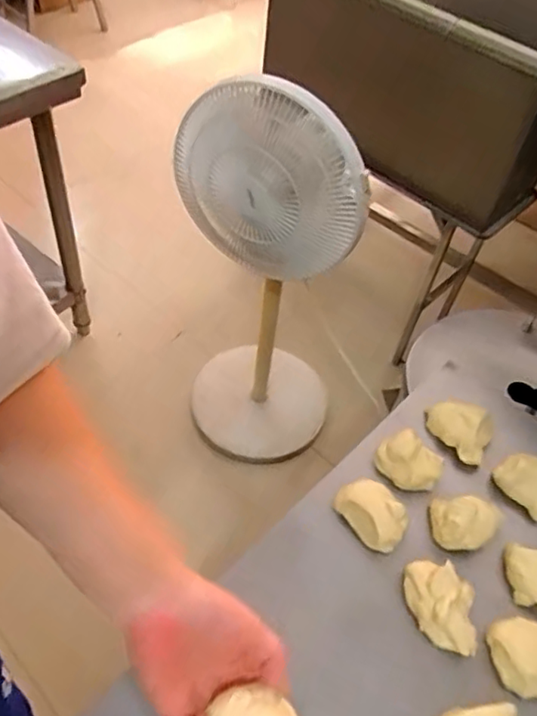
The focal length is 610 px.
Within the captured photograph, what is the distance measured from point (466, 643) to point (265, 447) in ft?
3.511

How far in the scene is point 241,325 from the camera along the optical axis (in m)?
1.833

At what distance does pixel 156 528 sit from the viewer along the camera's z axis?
1.402 ft

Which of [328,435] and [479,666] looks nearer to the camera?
[479,666]

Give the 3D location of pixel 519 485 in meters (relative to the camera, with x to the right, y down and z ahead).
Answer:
(0.255, 0.129, 0.633)

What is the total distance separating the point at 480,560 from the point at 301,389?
3.533ft

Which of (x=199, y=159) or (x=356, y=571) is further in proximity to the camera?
(x=199, y=159)

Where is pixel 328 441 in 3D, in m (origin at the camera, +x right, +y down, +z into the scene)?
(0.151, 0.210, 1.556)

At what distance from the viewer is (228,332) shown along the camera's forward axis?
181.9 cm

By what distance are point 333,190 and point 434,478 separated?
483mm

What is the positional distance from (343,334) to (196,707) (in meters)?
1.374

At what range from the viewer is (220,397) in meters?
1.664

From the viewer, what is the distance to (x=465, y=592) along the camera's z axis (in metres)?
0.561

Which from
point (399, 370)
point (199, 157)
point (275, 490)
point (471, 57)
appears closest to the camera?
point (199, 157)

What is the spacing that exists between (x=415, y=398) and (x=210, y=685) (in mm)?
411

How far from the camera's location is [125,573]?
16.31 inches

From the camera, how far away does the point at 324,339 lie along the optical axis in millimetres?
1725

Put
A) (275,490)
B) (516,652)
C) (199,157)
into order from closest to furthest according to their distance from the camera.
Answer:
(516,652) < (199,157) < (275,490)

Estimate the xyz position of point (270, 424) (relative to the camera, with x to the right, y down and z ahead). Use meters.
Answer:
(0.005, 0.176, 1.619)

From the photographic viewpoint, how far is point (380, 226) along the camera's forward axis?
2.086m

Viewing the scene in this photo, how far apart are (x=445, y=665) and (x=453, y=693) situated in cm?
2.2

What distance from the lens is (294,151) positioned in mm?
925
